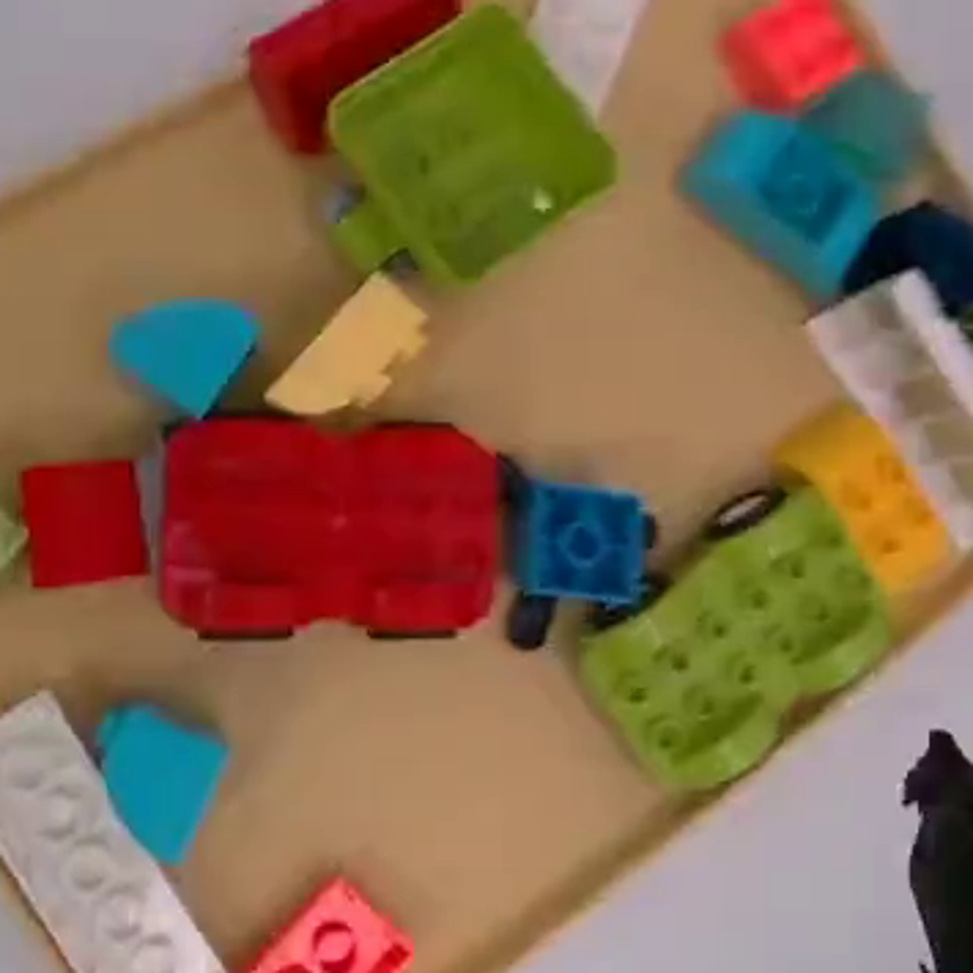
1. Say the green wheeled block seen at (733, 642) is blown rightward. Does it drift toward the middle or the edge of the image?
The edge
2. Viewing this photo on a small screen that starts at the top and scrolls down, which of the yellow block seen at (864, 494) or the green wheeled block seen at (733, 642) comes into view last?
The green wheeled block
